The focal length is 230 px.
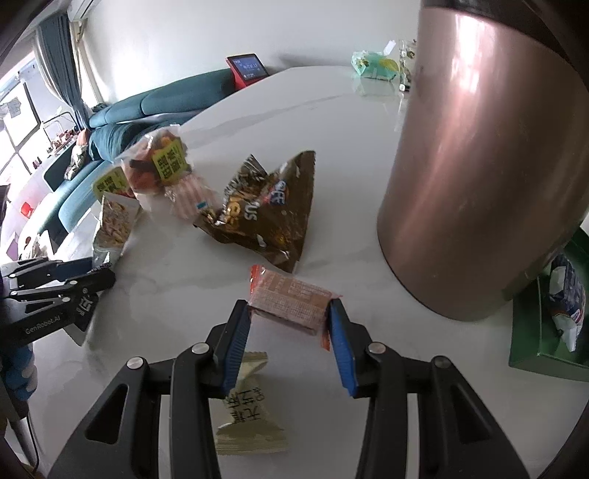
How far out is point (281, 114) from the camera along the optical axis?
0.327 metres

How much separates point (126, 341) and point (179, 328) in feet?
0.178

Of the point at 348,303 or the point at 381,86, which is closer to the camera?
the point at 348,303

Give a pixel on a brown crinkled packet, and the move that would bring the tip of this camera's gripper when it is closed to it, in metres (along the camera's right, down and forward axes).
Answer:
(264, 213), offset (-0.016, -0.058, 0.018)

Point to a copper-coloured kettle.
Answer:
(478, 166)

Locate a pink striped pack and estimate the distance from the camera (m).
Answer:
(191,196), 0.194 m

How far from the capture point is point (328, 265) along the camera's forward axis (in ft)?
0.524

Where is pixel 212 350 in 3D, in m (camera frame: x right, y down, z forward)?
(-0.028, 0.038, 0.074)

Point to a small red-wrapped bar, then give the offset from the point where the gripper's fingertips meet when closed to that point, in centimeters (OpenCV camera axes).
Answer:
(290, 302), offset (0.0, -0.8, -1.4)

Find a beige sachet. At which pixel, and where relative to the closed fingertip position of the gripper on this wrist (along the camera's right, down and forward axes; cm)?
(246, 412), offset (-2.3, 4.8, -3.7)

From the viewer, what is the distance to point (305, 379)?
4.59 inches

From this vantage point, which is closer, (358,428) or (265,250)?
(358,428)

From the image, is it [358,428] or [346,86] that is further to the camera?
[346,86]

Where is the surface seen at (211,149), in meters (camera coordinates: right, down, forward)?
(-0.105, -0.135, 0.280)

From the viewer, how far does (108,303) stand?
15.6 cm

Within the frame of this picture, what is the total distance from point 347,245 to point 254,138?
0.682ft

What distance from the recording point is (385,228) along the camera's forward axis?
0.155m

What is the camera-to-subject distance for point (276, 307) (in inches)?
4.50

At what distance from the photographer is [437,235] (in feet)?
0.334

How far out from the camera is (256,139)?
28.0cm

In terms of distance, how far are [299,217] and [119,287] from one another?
17.3 cm

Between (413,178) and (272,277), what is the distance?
0.095 metres
